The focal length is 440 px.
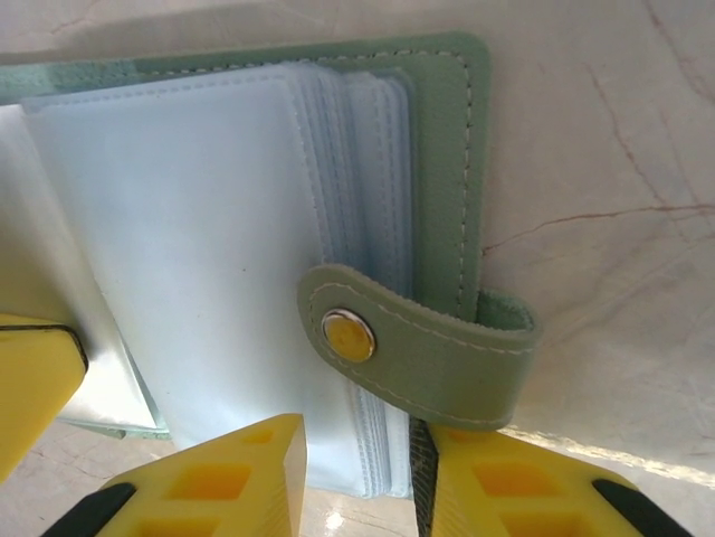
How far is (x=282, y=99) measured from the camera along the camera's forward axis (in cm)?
6.5

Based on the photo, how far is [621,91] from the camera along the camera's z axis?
0.058 metres

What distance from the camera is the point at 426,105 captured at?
0.213 feet

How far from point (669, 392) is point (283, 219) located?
0.074m

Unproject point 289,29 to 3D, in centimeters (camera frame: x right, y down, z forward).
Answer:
(-1.0, -3.8, 6.8)

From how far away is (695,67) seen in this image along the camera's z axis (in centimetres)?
5.5

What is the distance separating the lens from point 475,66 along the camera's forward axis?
0.062 metres

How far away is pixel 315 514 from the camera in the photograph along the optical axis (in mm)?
134

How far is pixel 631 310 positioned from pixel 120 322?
109 mm

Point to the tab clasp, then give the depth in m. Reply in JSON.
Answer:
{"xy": [425, 347], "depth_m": 0.067}

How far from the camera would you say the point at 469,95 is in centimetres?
6.3

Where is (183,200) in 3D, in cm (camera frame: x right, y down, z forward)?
(-3.1, -1.3, 8.0)

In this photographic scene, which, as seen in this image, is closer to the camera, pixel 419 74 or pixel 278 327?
pixel 419 74

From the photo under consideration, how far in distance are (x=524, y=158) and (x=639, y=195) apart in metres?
0.017

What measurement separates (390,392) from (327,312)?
1.7 cm

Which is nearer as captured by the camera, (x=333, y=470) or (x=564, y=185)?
(x=564, y=185)

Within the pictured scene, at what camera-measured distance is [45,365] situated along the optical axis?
10.7cm
